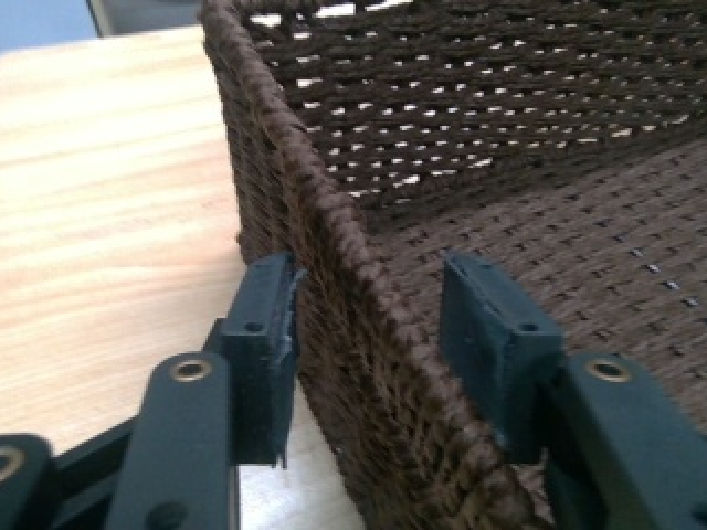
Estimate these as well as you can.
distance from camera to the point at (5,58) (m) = 0.340
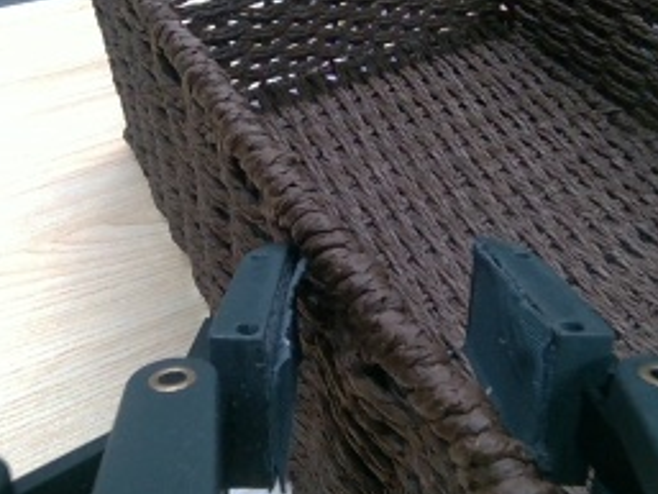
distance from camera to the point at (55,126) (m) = 0.302
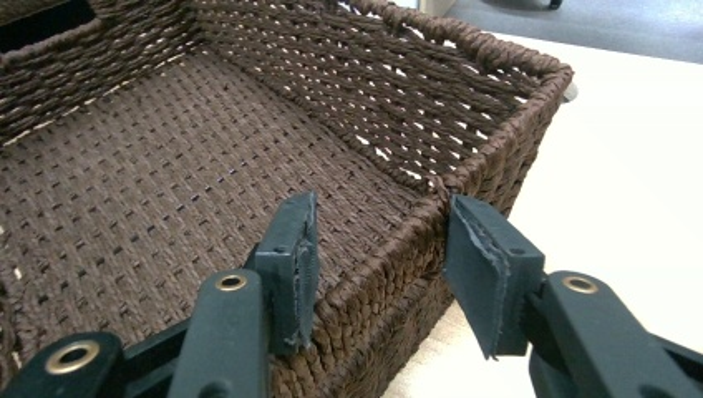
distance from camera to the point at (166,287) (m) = 0.215
